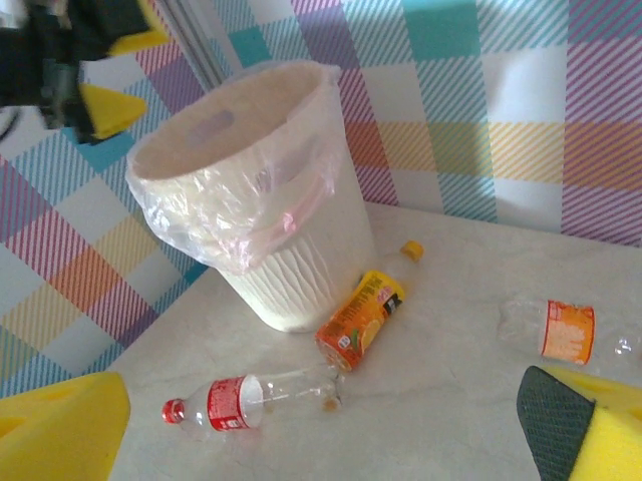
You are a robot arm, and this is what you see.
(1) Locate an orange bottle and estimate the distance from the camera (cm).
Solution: column 361, row 319, 48.9 cm
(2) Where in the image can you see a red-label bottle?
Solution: column 246, row 399
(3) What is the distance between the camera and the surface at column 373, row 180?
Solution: 71.9 cm
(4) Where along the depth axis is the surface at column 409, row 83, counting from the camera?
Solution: 53.8 cm
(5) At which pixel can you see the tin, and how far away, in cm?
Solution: I don't see a tin.
